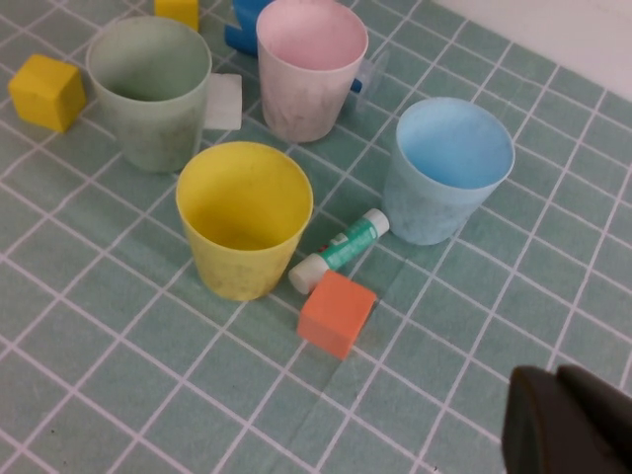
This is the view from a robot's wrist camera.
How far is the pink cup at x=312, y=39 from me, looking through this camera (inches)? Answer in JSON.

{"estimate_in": 18.3}

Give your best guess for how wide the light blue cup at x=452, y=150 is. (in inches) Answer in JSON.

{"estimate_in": 3.9}

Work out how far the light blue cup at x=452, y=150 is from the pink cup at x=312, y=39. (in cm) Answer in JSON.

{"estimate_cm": 13.9}

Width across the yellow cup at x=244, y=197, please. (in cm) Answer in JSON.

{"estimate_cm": 7.6}

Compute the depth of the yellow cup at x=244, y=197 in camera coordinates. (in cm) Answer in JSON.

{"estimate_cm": 39.7}

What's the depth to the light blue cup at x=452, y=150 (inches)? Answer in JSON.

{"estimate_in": 17.1}

